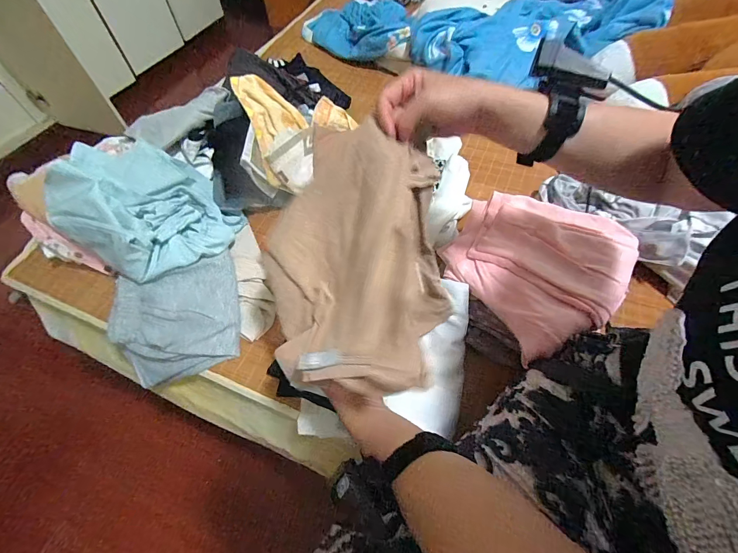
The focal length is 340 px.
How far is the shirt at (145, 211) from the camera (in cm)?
62.2
